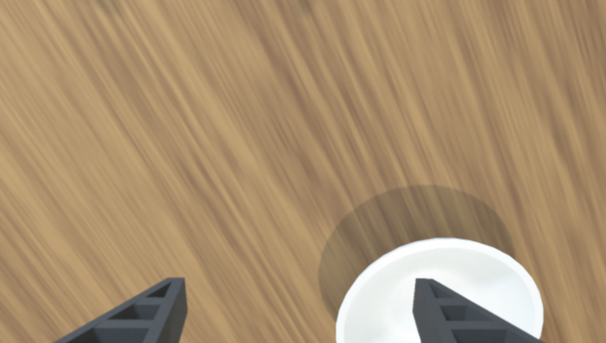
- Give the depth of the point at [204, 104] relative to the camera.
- Maybe 0.200 meters.
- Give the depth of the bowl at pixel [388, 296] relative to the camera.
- Maybe 0.227 meters.
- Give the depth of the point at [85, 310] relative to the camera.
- Maybe 0.234 meters.
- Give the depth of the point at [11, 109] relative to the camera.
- Maybe 0.200 meters.
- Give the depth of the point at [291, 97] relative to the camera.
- Maybe 0.199 meters.
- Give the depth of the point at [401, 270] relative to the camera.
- Maybe 0.223 meters.
